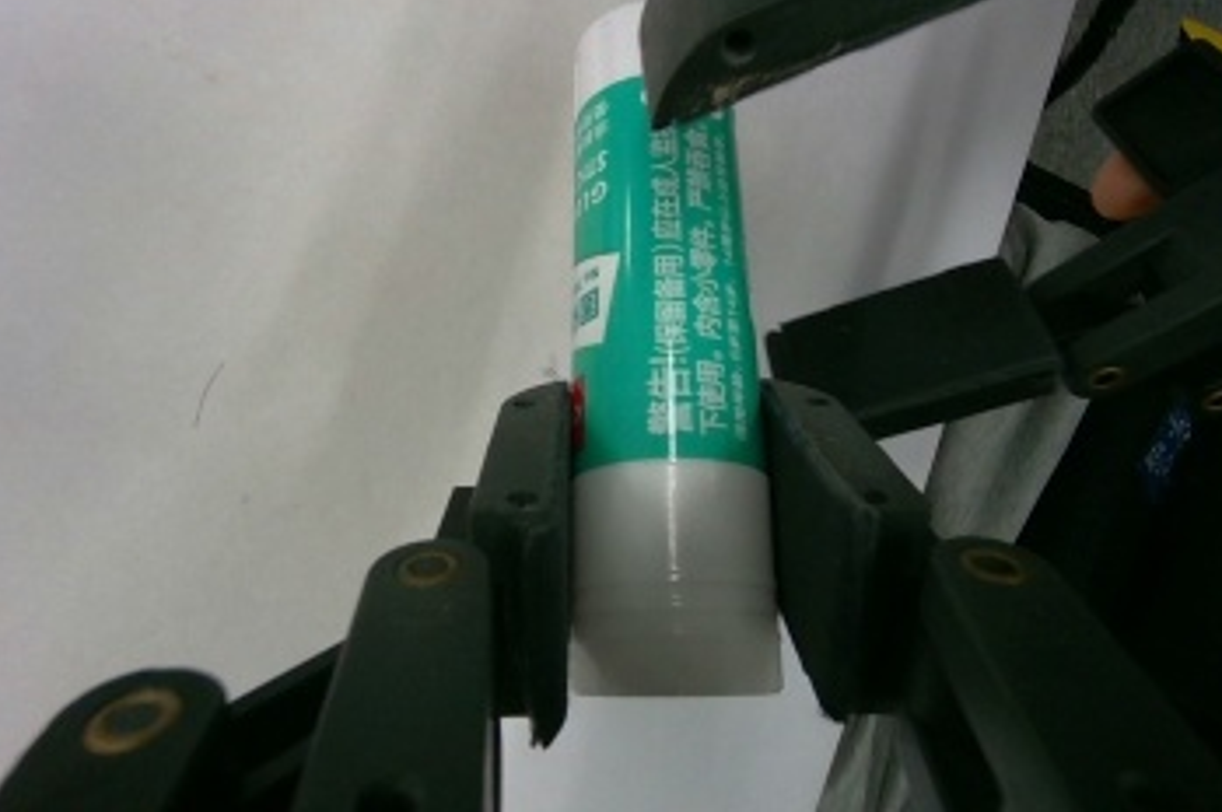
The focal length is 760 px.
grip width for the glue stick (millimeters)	20
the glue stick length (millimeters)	64
